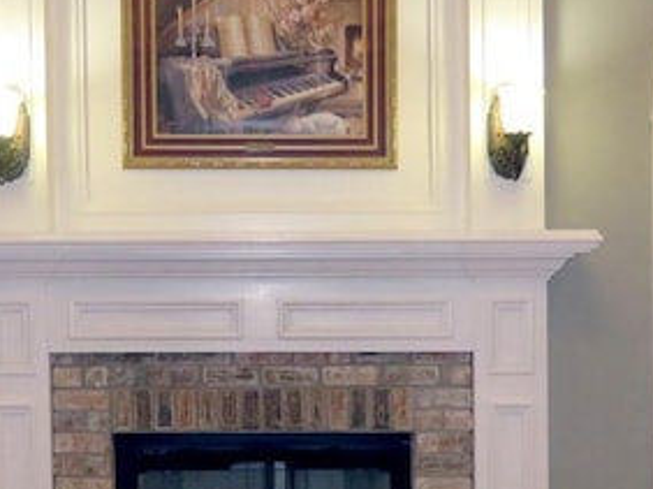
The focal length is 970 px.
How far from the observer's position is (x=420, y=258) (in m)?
3.21

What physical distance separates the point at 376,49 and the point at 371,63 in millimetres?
50

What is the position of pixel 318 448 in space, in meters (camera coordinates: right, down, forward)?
(-0.03, 0.71, 3.34)

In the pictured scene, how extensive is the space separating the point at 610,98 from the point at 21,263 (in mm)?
2067

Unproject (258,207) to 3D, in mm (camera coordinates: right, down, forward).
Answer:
(-236, -124, 3323)

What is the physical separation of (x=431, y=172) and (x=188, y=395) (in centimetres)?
113

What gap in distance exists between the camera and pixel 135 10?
332 centimetres

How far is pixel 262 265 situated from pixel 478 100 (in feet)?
2.93

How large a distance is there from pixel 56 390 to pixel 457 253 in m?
1.41

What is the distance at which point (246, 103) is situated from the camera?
11.0 ft

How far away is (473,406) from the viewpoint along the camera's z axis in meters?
3.30

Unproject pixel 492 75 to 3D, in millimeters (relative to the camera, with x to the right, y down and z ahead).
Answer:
(538, -551, 3311)

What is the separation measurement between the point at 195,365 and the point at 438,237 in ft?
3.01

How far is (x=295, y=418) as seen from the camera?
3278 mm

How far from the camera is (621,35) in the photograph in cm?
349

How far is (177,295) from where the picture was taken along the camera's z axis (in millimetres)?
3218

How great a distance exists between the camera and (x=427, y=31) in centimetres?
342

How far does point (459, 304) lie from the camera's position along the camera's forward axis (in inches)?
130
